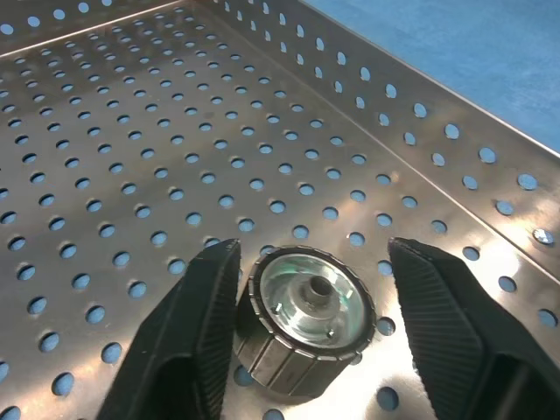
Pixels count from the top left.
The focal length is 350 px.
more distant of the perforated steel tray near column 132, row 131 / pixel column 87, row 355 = the perforated steel tray near column 132, row 131
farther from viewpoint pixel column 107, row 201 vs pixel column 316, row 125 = pixel column 316, row 125
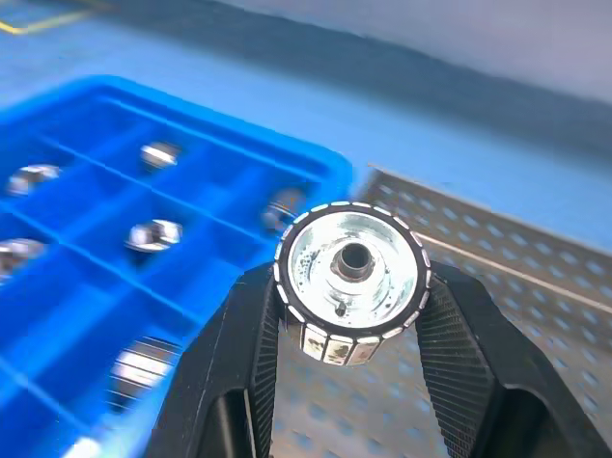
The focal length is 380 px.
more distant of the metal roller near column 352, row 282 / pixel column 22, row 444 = pixel column 22, row 444
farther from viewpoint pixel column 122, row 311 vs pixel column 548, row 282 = pixel column 548, row 282
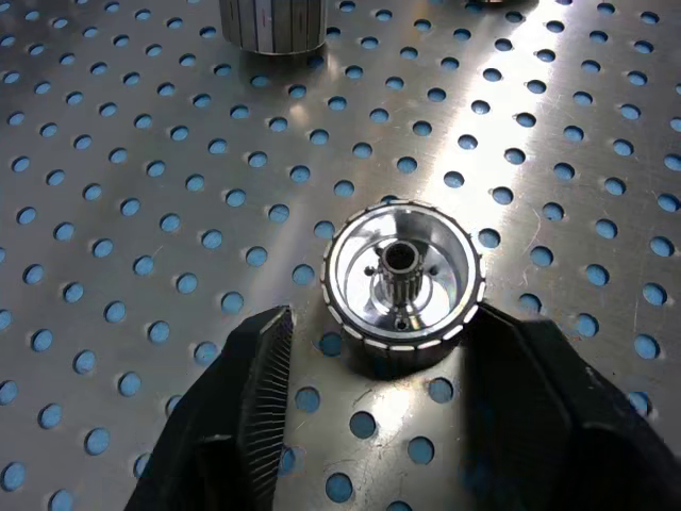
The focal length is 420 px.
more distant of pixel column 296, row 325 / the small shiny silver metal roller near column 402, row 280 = pixel column 296, row 325
